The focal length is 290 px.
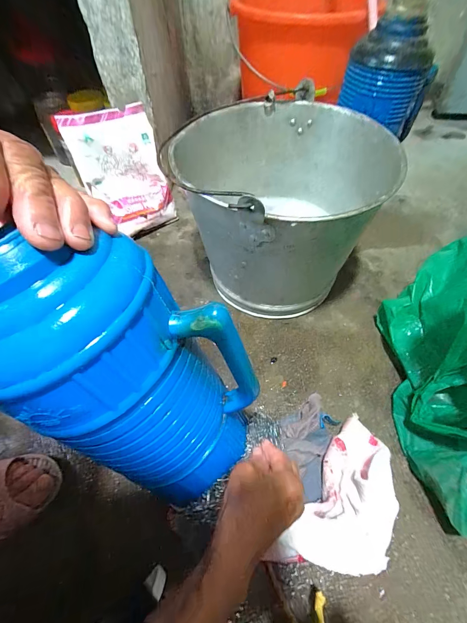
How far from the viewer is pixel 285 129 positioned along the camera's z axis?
0.49m

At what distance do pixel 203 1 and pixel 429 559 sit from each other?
1.15 m

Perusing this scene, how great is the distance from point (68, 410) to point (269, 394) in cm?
32.5

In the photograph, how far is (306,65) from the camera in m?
0.60

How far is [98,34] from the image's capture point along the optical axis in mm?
462

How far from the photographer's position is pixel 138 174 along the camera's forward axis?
58.0 cm

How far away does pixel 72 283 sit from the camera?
14.3 cm

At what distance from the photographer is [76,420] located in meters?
0.16

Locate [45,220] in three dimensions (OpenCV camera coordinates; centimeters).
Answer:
(-8.3, -4.1, 13.0)

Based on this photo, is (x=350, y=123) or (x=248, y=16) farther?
(x=248, y=16)

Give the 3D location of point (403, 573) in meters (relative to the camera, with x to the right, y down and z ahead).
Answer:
(0.188, 0.291, 0.324)

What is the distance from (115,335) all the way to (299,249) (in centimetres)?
25.6

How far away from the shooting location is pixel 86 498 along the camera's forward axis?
14.23 inches

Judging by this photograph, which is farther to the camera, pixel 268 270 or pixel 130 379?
pixel 268 270

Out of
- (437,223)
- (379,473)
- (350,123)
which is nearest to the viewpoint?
(379,473)

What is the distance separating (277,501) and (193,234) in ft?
1.71

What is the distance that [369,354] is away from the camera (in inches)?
18.40

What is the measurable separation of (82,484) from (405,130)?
0.76m

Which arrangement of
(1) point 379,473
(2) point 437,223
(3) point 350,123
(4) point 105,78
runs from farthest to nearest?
(2) point 437,223 > (4) point 105,78 > (3) point 350,123 > (1) point 379,473

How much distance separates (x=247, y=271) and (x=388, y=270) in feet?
1.07

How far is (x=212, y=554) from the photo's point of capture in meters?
0.22

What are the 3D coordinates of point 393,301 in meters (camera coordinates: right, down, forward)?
(0.244, -0.016, 0.446)

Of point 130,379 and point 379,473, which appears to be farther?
point 379,473
